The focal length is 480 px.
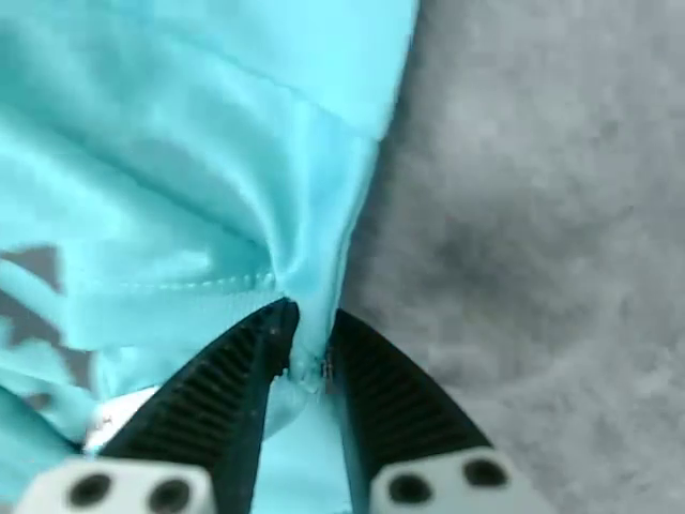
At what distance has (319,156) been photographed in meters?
0.106

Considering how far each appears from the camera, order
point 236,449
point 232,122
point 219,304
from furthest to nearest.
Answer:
point 219,304, point 232,122, point 236,449

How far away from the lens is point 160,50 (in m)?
0.102

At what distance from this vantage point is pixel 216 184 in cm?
11.4

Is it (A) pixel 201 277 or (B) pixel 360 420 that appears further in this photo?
(A) pixel 201 277

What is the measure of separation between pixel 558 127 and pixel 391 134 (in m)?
0.035

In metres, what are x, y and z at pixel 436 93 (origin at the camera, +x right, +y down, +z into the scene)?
(0.021, -0.032, 0.101)

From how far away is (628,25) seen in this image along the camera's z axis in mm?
91

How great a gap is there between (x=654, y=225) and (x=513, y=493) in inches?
2.91

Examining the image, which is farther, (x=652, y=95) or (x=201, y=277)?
(x=201, y=277)

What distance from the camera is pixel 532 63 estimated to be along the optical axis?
0.096 m

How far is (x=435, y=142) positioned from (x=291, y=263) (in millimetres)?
44

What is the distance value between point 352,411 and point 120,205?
7.2 cm

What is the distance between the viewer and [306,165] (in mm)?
107

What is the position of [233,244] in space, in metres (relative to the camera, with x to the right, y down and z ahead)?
(-0.026, -0.001, 0.123)

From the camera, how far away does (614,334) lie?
131 mm

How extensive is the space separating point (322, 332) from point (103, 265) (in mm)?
59

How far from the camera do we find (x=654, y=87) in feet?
0.315

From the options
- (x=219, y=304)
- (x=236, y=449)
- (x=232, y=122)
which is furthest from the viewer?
(x=219, y=304)

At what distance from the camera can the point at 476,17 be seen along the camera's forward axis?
92mm

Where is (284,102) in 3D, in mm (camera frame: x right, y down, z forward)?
(-11, -31, 103)

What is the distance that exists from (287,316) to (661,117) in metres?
0.091
